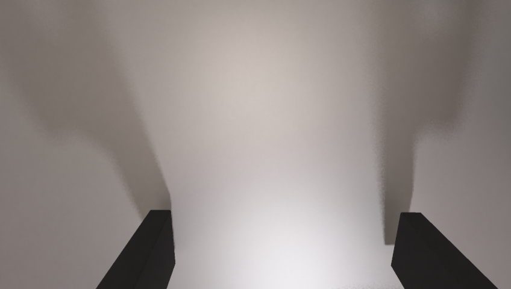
Q: How close are the fingertips to the surface at (446, 2), distance-wise? [cm]
A: 8.1 cm
Q: Robot, how far forward along the tool axis is the surface at (420, 61) from your fingertips? [cm]
A: 0.6 cm
Q: Does reaching the surface at (420, 61) mean moving the hand left or right?
A: right
Q: Is my end effector aligned on the surface at (439, 211) inside 3 cm? Write 1 for yes and 0 for no.
A: 0
Q: Looking at the wrist feed, should the fingers be moved up or down to point at the surface at (420, 61)?
A: up
Q: Robot, how far forward along the tool axis is the surface at (439, 211) from your fingertips? [cm]
A: 0.6 cm
